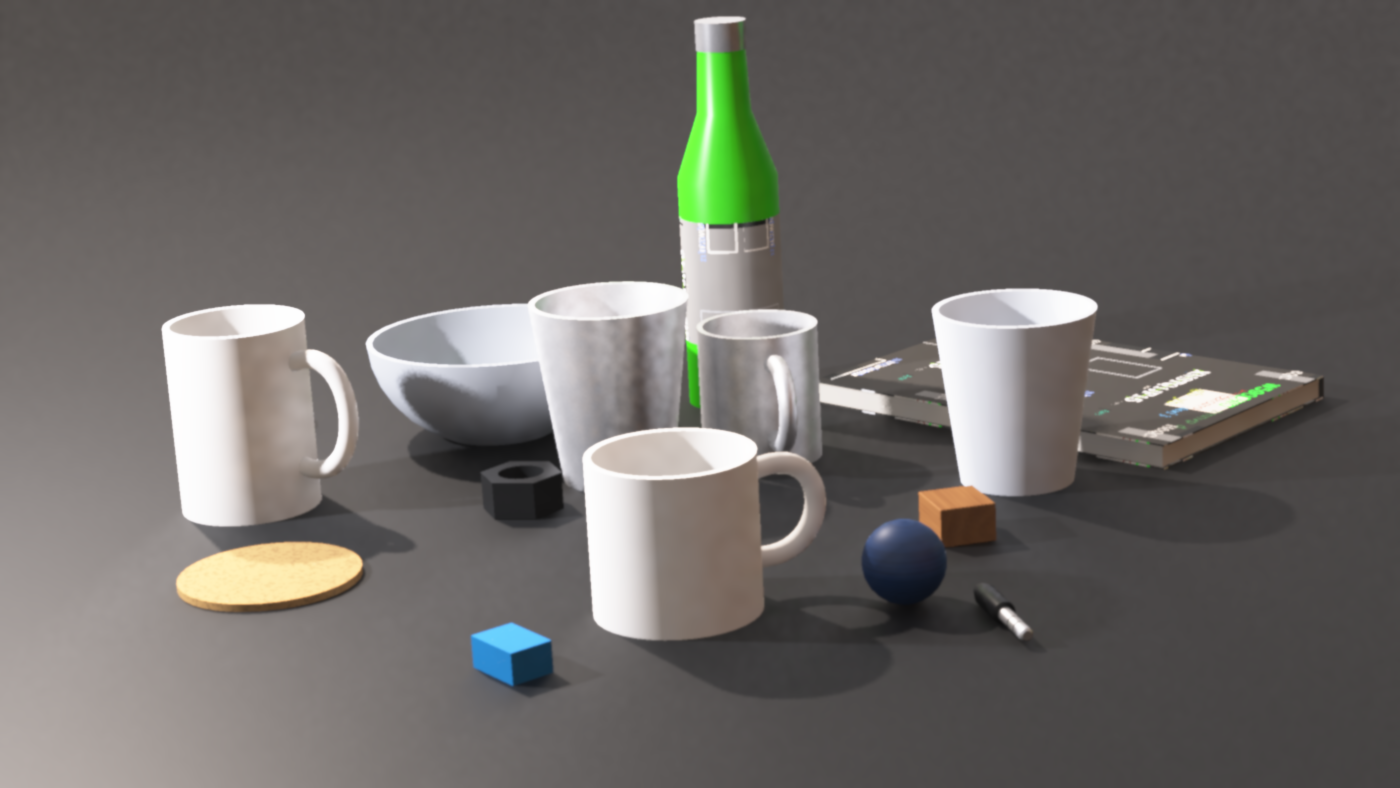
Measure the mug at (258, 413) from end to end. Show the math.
Physical span: about 10.1 cm
Edge pixels: (173, 423), (355, 403)
Span in the image = sqrt((355 - 173)^2 + (423 - 403)^2) = 183 px
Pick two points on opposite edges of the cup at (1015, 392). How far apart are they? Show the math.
Physical span: about 7.2 cm
Edge pixels: (946, 392), (1085, 392)
Span in the image = 1085 - 946 = 139 px
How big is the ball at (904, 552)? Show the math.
Physical span: about 3.9 cm
Edge pixels: (904, 519), (904, 604)
Span in the image = 604 - 519 = 85 px
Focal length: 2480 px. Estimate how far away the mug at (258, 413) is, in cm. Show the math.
Distance = focal length * physical span / span in the image = 2480 * 10.1 / 183 = 136.9 cm
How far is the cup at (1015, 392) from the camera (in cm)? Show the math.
Distance = focal length * physical span / span in the image = 2480 * 7.2 / 139 = 128.5 cm
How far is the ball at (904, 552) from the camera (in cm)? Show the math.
Distance = focal length * physical span / span in the image = 2480 * 3.9 / 85 = 113.8 cm
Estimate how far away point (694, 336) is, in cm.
149.3
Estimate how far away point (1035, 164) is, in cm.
222.9
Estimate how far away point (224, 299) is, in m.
1.86
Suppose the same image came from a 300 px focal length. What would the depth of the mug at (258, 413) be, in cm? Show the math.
Distance = focal length * physical span / span in the image = 300 * 10.1 / 183 = 16.6 cm
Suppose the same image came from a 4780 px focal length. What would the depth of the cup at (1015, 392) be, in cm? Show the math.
Distance = focal length * physical span / span in the image = 4780 * 7.2 / 139 = 247.6 cm
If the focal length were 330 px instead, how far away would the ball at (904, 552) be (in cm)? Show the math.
Distance = focal length * physical span / span in the image = 330 * 3.9 / 85 = 15.1 cm
